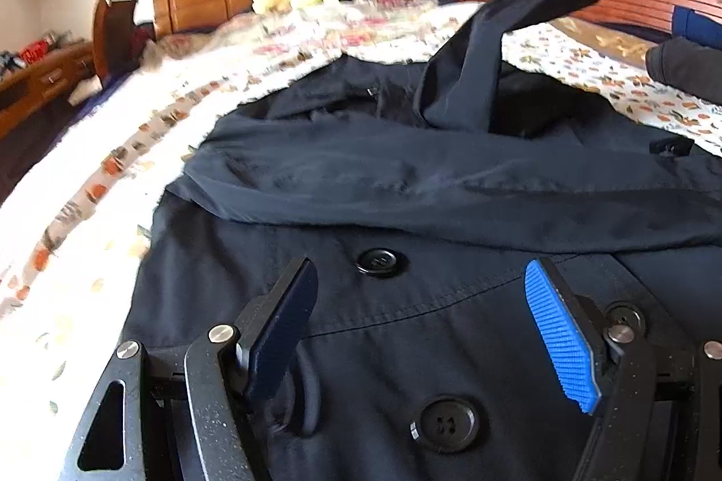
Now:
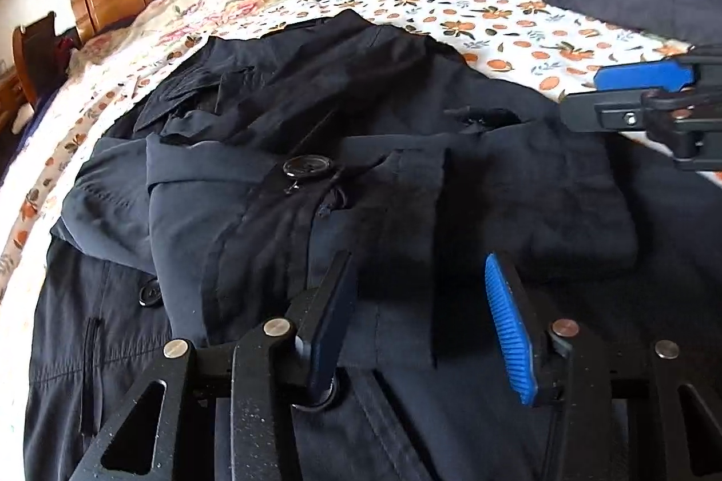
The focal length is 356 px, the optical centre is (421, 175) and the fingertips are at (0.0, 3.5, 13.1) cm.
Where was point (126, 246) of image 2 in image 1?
[300, 216]
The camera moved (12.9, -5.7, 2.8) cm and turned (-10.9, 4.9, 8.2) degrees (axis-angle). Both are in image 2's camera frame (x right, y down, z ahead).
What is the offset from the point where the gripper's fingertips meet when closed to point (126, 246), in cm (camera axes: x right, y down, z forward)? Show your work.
Match in image 1: (300, 216)
Lens distortion: too large to triangulate
Depth by eye ≈ 19.0 cm
Right of the camera ≈ -21.7 cm
Down from the camera ≈ 5.2 cm
Offset = (right, down, depth) − fingertips = (-21.7, 5.2, 19.0) − (0.0, 3.5, 13.1) = (-21.7, 1.7, 5.9) cm
Would closing now pinch that exact spot? no
